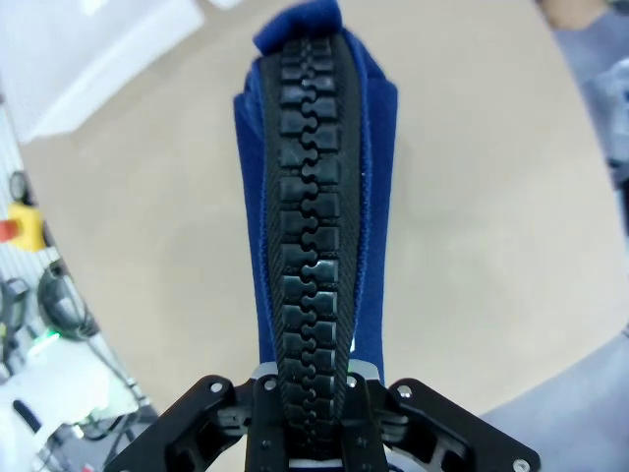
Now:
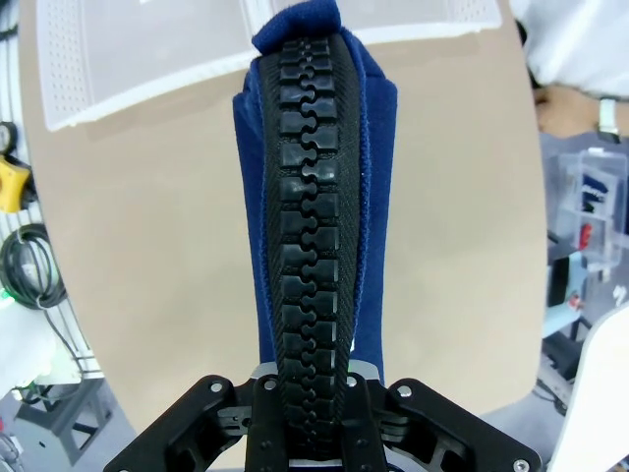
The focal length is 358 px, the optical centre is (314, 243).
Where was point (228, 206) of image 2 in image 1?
[215, 168]
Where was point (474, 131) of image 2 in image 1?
[459, 16]
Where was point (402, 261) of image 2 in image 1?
[426, 180]
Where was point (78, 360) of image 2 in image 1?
[131, 388]
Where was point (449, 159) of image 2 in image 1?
[442, 52]
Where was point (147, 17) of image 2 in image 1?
[103, 22]
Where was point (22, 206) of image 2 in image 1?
[47, 244]
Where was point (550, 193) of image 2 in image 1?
[598, 119]
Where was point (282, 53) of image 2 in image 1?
on the gripper
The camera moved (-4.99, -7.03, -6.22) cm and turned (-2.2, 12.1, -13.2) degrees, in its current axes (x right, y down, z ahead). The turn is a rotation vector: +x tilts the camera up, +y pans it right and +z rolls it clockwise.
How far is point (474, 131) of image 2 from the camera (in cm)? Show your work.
Match in image 1: (459, 16)
Lens distortion: too large to triangulate
Depth ≈ 34.8 cm
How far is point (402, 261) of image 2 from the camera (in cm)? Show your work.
Match in image 1: (426, 180)
Lens distortion: small
Without the rotation = (426, 180) rotated by (2.2, -12.1, 13.2) degrees = (360, 187)
Parallax in y = 187 - 261 = -74 px
Pixels from centre = 187 - 243 = -56 px
Depth = (focal length × move down - pixels from centre × move ahead) / parallax = (358 × (-7.03) - (-56) × (-6.22)) / (-74) = (-2516.74 - 348.32) / (-74) = -2865.06 / (-74) = 38.7 cm
